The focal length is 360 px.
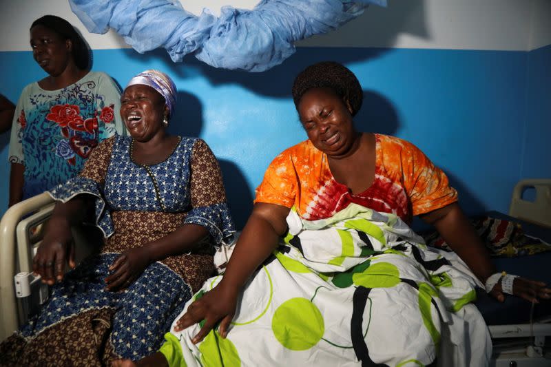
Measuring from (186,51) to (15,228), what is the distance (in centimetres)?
101

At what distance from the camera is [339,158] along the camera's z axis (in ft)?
4.66

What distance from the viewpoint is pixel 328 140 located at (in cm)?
133

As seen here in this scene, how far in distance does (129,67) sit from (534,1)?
2467 millimetres

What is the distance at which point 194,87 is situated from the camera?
2.06m

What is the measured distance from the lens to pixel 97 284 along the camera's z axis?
51.0 inches

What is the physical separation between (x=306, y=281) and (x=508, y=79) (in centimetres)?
195

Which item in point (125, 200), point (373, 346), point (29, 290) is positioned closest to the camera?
point (373, 346)

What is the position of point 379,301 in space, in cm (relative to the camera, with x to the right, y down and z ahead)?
(31, 35, 106)

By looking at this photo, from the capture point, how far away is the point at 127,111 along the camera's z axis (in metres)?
1.51

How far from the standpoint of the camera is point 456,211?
4.48ft

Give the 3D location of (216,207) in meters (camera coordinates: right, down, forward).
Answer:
(-0.24, 0.10, 1.48)

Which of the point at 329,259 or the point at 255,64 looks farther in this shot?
the point at 255,64

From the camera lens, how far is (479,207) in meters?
2.34

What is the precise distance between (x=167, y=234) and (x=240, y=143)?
0.83 metres

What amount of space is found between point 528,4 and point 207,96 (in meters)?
2.04

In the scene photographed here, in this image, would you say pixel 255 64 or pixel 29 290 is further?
pixel 255 64

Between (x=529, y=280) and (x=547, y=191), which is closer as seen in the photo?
(x=529, y=280)

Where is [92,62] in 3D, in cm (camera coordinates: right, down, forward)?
(-105, -69, 204)

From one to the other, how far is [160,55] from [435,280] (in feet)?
5.89

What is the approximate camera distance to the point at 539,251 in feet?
5.67

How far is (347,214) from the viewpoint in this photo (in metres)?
1.29

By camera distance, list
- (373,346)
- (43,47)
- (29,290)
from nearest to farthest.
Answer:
1. (373,346)
2. (29,290)
3. (43,47)
